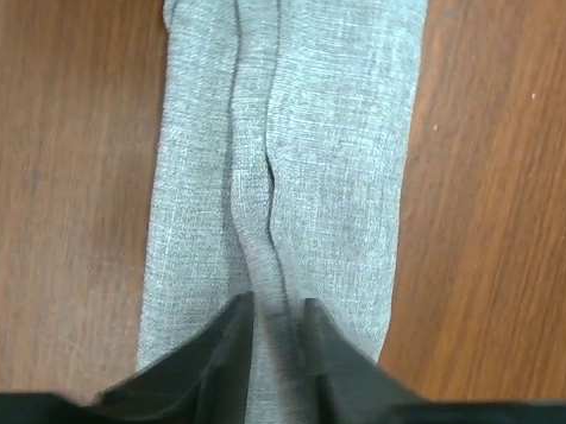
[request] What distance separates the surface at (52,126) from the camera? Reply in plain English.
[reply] In this image, the depth of the surface at (52,126) is roughly 0.175 m.
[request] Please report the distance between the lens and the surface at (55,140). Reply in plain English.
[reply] The camera sees the surface at (55,140) at a depth of 0.175 m.
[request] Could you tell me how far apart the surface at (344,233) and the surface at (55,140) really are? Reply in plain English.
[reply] The distance separating the surface at (344,233) and the surface at (55,140) is roughly 0.113 m.
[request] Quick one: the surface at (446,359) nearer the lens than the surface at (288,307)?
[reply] no
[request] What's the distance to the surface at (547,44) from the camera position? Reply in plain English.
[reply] The distance between the lens and the surface at (547,44) is 0.199 m.
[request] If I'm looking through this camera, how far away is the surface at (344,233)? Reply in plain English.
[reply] The estimated depth of the surface at (344,233) from the camera is 0.175 m.
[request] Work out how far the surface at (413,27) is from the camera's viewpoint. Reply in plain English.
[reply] Relative to the camera, the surface at (413,27) sits at a depth of 0.172 m.
